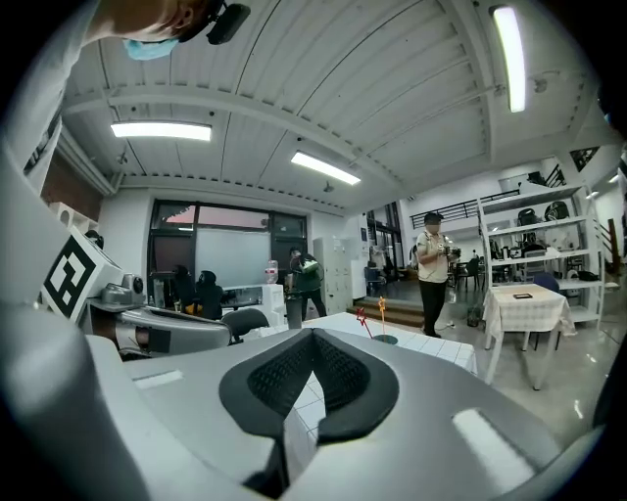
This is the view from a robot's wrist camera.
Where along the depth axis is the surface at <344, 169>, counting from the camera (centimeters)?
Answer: The surface at <344, 169> is at a depth of 201.4 centimeters.
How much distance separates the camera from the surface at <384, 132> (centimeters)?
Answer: Looking through the camera, the surface at <384, 132> is about 157.8 centimeters away.
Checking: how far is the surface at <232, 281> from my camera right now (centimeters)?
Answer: The z-distance from the camera to the surface at <232, 281> is 279.1 centimeters.
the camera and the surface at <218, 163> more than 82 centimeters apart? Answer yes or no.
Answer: Yes
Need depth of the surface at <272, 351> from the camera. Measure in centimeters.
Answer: The camera is separated from the surface at <272, 351> by 7.1 centimeters.
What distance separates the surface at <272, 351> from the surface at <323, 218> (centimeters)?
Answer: Measured in 3D, the distance from the surface at <272, 351> to the surface at <323, 218> is 395.9 centimeters.
